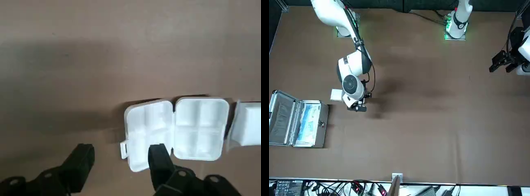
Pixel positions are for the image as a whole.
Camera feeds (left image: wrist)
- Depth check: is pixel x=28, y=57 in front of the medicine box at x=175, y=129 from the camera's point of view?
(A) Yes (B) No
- (A) Yes
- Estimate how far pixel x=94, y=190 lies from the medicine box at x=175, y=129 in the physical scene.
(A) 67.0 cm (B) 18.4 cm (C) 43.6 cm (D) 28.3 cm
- (B) 18.4 cm
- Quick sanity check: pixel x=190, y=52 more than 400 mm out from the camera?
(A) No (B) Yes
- (A) No
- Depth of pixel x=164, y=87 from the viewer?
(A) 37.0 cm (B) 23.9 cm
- (B) 23.9 cm
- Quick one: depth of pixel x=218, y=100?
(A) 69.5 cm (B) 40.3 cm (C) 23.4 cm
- (C) 23.4 cm
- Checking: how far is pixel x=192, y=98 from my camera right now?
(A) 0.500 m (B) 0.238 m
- (B) 0.238 m
